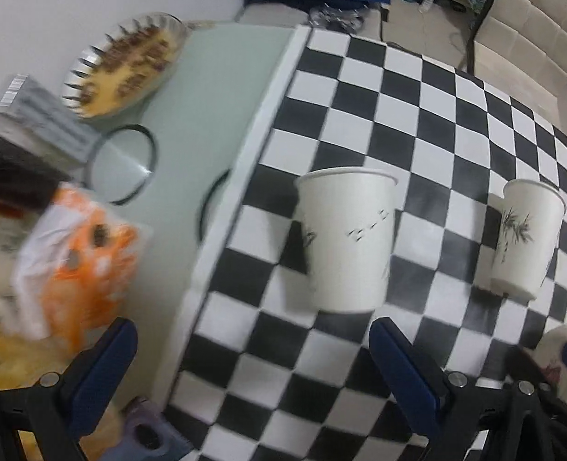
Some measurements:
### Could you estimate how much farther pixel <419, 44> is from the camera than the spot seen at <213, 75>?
About 82.7 centimeters.

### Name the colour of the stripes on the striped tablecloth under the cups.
It's not striped; it's black-and-white checked.

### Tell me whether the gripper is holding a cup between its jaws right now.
No, its jaws are empty.

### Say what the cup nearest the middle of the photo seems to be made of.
Paper, by the look of it.

